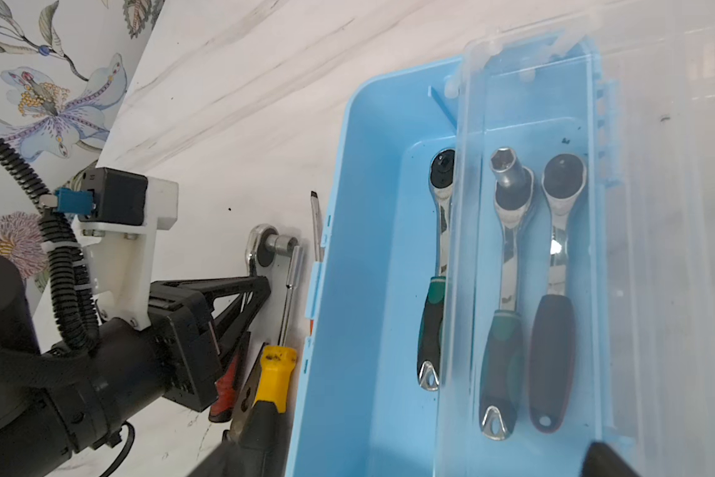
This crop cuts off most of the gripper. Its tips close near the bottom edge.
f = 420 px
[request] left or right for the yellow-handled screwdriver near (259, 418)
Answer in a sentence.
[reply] Measured against the claw, the yellow-handled screwdriver near (259, 418) lies left.
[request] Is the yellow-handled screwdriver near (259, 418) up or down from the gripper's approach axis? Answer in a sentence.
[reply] In the gripper frame, pointing straight at the yellow-handled screwdriver near (259, 418) requires the gripper to move down.
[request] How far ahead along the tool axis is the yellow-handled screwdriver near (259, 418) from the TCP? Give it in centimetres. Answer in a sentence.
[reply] Ignoring sideways offset, the yellow-handled screwdriver near (259, 418) is ahead of the fingertips along the gripper's pointing direction by 14.7 cm.
